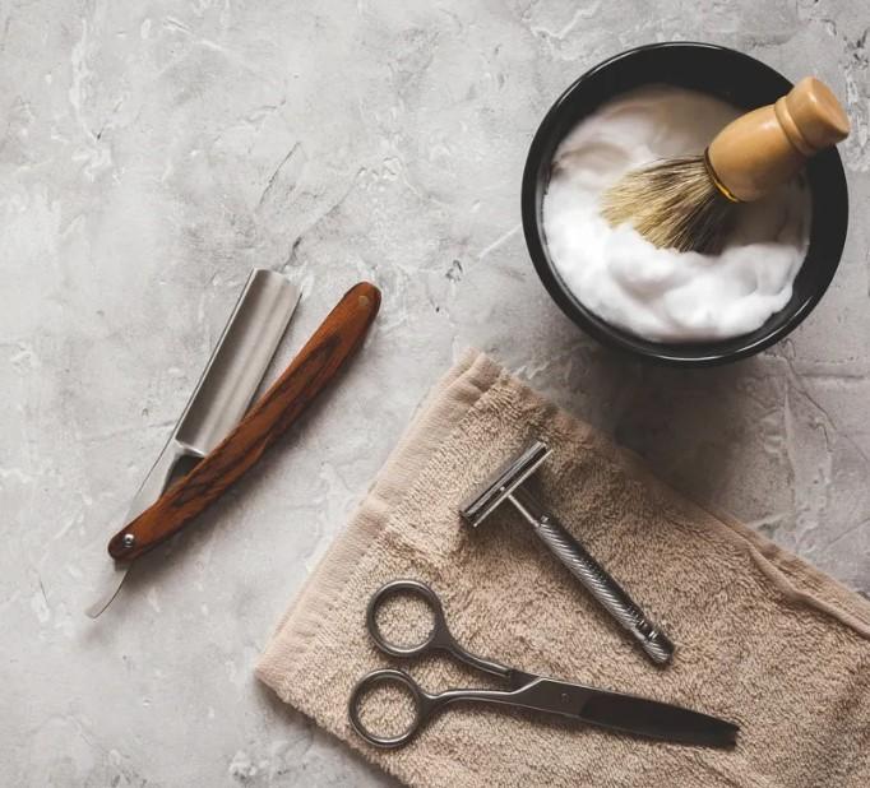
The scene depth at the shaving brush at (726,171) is 518 mm.
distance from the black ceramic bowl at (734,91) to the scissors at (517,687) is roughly 245 mm
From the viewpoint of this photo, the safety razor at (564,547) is 598 mm away.
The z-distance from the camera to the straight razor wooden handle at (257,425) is 606 mm.
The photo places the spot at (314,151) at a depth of 621 mm.
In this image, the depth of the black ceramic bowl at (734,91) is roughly 549 mm.
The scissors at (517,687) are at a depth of 602 mm.
